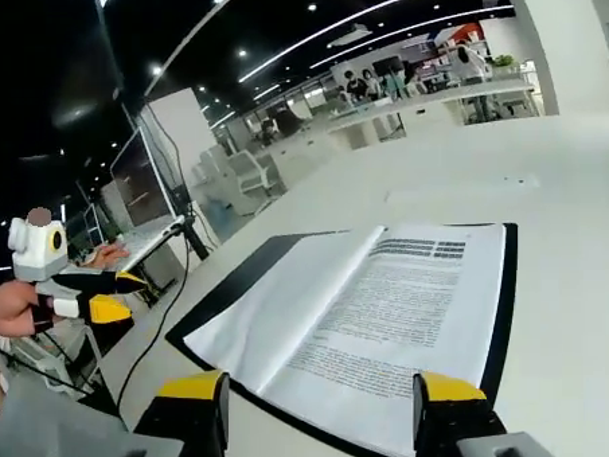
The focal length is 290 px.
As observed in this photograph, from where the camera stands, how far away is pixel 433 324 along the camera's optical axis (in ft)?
0.740

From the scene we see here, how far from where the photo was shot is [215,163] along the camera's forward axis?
3781mm

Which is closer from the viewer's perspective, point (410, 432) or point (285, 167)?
point (410, 432)

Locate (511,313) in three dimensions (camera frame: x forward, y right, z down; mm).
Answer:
(196, 185, 72)

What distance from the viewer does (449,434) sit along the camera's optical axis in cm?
5.5

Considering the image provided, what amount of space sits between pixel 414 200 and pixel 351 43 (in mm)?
5866

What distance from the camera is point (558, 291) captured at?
18.4 cm

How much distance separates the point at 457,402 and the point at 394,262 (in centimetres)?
27.0

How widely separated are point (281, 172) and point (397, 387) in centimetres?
304.7

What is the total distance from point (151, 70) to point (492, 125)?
4.386 metres

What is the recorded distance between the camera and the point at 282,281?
0.428m

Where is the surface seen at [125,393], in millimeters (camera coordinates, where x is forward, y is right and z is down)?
(325, -286, 249)

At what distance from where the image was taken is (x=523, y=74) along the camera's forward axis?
2.761 metres

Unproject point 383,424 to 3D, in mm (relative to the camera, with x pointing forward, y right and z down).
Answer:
(159, 55, 136)

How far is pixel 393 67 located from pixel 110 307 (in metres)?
5.962

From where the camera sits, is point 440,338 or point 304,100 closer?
point 440,338

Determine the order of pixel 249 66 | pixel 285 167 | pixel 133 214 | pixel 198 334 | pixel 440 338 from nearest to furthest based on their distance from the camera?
1. pixel 440 338
2. pixel 198 334
3. pixel 133 214
4. pixel 285 167
5. pixel 249 66

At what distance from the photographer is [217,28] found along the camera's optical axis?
3338 millimetres

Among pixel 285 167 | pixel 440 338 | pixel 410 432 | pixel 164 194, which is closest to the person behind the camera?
pixel 410 432

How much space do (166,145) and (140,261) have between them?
13.740ft

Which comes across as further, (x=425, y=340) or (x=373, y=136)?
(x=373, y=136)

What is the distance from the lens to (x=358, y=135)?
123.01 inches

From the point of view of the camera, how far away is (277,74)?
4978mm
